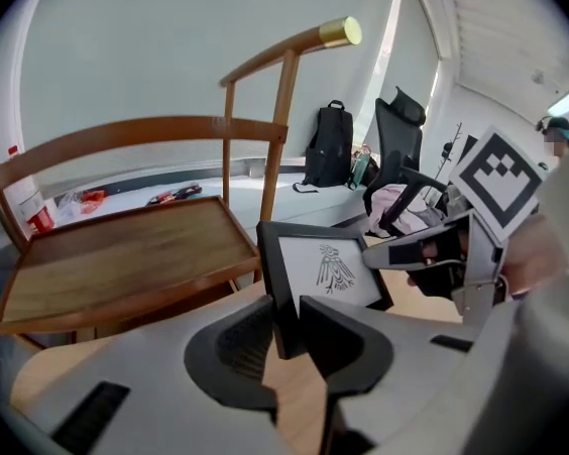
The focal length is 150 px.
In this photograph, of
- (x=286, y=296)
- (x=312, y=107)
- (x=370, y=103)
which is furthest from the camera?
(x=370, y=103)

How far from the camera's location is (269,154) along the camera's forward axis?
199 millimetres

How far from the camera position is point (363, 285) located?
0.15m

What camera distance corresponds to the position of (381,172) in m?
0.72

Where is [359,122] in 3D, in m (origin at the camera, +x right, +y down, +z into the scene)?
(0.584, -0.813, 0.961)

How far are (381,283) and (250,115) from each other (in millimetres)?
711

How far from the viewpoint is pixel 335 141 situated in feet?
2.52

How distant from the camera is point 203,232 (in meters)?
0.35

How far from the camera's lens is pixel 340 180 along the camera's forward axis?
3.018ft

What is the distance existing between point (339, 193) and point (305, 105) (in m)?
0.53

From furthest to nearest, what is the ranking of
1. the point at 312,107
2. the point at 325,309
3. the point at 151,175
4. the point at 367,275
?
the point at 312,107, the point at 151,175, the point at 367,275, the point at 325,309

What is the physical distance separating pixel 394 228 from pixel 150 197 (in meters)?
1.05

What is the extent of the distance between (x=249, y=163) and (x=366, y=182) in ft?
2.98

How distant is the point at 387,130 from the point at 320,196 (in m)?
0.58

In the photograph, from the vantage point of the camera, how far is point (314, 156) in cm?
76.2

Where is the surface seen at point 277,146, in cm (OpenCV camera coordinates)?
(-0.9, -10.9, 18.9)

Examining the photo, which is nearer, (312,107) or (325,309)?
(325,309)

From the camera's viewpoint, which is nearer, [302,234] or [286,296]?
[286,296]

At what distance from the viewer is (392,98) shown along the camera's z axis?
37.94 inches

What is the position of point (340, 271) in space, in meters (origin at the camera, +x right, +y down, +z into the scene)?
(0.058, 0.046, 0.149)

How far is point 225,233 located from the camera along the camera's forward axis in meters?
0.35

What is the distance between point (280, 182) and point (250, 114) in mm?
368
